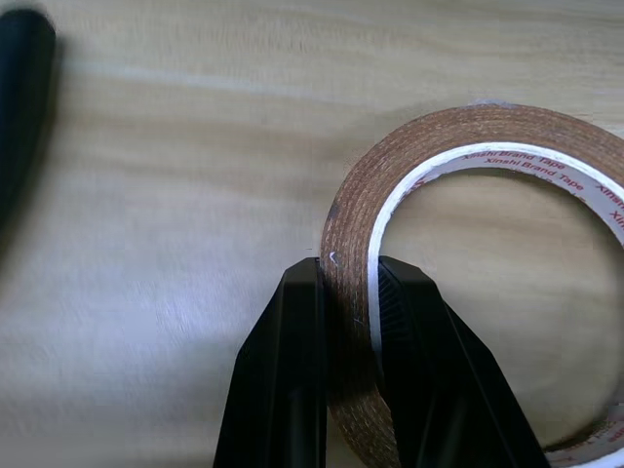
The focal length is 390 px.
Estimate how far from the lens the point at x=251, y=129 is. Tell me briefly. Depth: 118 mm.
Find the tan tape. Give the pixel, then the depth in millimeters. x=457, y=155, 100 mm
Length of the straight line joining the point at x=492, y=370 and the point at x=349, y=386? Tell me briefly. Roughly 32 mm in a straight line.
